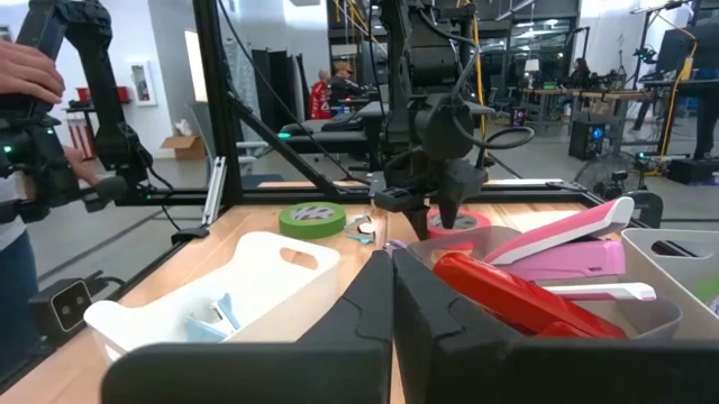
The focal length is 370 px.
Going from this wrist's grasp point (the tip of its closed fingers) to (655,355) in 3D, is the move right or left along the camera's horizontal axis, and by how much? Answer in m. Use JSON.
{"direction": "right", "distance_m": 0.019}

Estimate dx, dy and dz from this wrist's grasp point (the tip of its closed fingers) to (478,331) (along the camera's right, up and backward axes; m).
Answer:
(0.010, -0.003, 0.048)

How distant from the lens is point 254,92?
4.334m

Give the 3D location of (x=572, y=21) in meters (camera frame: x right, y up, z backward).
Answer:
(2.859, 2.440, -4.811)

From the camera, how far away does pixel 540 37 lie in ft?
16.233

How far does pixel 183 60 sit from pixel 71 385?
4.963 metres

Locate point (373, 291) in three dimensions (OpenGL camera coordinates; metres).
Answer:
(0.003, -0.018, -0.077)

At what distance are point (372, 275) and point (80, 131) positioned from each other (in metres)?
5.265

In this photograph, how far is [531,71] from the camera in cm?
501.1

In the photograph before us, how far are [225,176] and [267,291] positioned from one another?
0.415m

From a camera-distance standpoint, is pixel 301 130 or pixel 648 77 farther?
pixel 648 77

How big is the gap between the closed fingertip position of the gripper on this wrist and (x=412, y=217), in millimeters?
428

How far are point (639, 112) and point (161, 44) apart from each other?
17.120 feet

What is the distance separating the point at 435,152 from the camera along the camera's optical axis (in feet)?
1.415

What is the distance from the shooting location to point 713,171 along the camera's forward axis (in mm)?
3428

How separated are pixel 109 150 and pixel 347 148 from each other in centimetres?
70.4

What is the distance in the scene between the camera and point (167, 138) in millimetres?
4349

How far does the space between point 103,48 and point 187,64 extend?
14.709 ft

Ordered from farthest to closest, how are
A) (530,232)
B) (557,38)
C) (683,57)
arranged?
(557,38)
(683,57)
(530,232)

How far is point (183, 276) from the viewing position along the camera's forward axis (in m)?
0.508

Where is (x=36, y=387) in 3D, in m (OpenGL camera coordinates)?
(-0.289, -0.165, -0.325)

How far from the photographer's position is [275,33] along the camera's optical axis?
512.7 centimetres

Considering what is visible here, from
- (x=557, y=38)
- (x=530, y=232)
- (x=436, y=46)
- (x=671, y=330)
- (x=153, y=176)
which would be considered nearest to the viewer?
(x=671, y=330)

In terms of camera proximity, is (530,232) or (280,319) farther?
(530,232)

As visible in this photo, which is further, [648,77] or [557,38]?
[557,38]

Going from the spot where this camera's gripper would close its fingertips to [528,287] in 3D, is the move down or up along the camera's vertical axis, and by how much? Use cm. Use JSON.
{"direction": "down", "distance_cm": 5.6}

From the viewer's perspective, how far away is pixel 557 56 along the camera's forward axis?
16.190 ft
